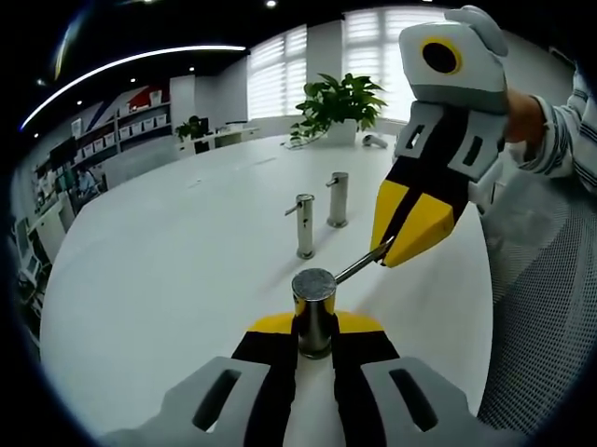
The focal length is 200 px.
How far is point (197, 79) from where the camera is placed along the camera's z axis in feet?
11.246

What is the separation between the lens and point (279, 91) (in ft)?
9.540

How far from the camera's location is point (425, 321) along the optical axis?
123 mm

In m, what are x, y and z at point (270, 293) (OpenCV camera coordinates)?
(-0.033, 0.055, 0.155)

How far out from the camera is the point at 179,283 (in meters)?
0.156

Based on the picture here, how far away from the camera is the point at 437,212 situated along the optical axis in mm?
86

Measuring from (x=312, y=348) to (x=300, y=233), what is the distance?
10.3cm

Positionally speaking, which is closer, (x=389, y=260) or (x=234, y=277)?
(x=389, y=260)

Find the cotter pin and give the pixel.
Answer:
(359, 267)

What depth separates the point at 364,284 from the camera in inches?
6.40

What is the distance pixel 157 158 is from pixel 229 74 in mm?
4530

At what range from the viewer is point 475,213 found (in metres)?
0.281

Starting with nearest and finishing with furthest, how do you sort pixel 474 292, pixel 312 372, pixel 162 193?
pixel 312 372 → pixel 474 292 → pixel 162 193

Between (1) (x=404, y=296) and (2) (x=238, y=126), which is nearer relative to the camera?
(1) (x=404, y=296)

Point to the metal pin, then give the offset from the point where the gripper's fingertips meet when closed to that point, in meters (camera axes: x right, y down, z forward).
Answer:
[314,312], offset (-0.002, -0.021, -0.035)

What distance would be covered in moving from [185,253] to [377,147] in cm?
89.6

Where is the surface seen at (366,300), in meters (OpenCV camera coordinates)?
(0.044, 0.059, 0.148)

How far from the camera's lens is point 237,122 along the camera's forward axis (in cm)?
328.9

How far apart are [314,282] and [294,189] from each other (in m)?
0.286
